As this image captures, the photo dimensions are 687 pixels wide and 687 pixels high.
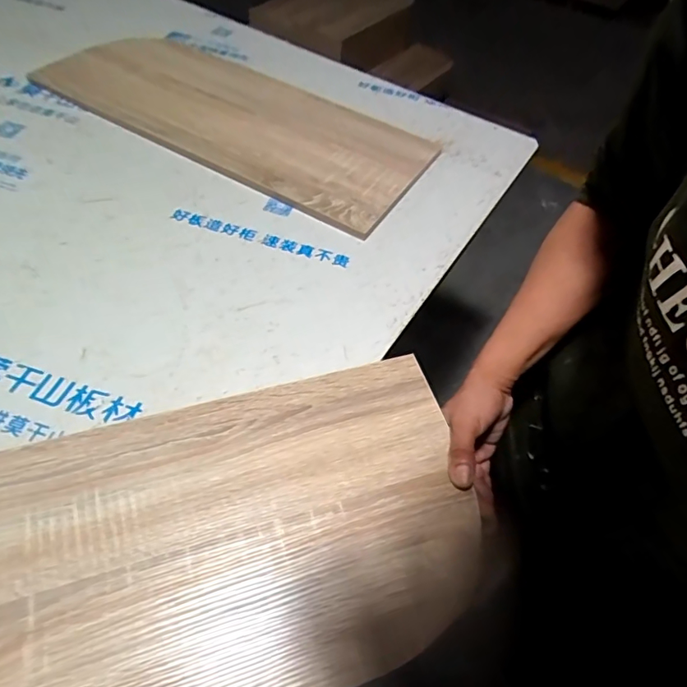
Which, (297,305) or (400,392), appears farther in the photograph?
(297,305)

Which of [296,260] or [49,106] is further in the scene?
[49,106]

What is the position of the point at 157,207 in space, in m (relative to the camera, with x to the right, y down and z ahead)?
(-0.231, -0.168, 0.573)

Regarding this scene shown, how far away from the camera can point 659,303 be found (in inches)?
9.69

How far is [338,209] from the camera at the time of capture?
1.926 ft

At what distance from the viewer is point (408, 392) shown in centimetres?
43.8

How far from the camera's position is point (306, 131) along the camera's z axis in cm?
68.9

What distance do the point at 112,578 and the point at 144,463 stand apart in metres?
0.085

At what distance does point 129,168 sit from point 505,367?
53.4 centimetres

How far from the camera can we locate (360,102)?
779 millimetres

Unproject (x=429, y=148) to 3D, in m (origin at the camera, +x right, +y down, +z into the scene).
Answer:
(0.130, -0.294, 0.698)

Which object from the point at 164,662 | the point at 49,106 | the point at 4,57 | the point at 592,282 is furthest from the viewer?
the point at 4,57

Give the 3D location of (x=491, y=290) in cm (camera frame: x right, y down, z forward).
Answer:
(59.4, -21.3, 186.3)

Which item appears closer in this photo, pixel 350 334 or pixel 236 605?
pixel 236 605

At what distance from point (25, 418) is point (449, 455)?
0.369 meters

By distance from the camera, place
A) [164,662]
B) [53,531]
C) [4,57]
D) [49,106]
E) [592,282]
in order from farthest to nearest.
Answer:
1. [4,57]
2. [49,106]
3. [592,282]
4. [53,531]
5. [164,662]

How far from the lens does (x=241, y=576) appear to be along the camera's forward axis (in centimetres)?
33.8

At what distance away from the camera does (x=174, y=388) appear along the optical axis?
434 millimetres

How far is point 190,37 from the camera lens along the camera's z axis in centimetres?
86.2

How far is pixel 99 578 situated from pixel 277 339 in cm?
25.0

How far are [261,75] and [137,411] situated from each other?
628 millimetres

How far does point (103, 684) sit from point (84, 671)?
0.016 meters

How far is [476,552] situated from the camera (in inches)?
14.25
